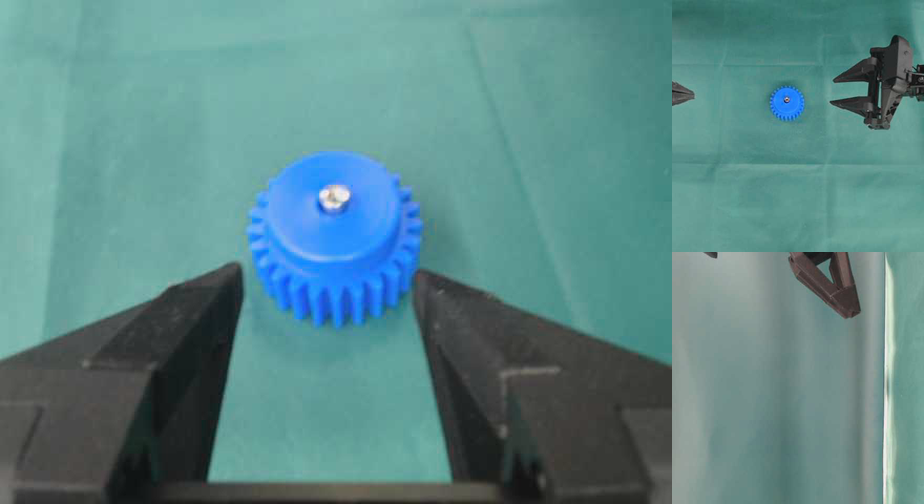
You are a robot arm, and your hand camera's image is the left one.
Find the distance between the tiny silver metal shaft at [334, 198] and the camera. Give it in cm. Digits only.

29.4

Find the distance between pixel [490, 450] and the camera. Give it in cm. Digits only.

11.1

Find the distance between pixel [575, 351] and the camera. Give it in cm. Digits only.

10.2

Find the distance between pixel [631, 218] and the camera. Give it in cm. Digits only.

33.9

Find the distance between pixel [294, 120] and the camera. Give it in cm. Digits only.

38.2

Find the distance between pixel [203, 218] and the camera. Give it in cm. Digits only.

34.9

